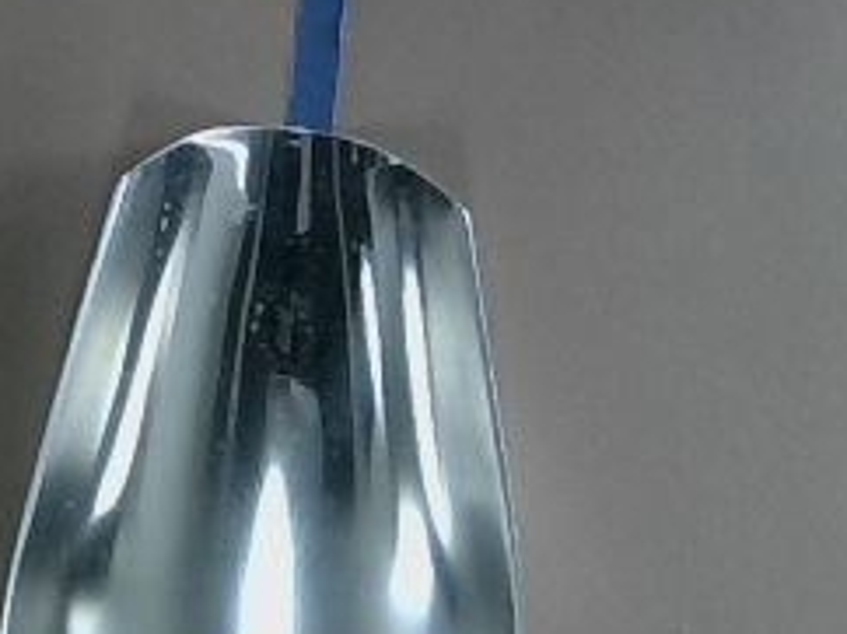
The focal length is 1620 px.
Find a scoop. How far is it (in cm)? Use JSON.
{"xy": [264, 562], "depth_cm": 31.1}
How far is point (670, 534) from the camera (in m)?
0.336
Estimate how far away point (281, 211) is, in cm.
32.3
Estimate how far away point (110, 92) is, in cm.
33.7
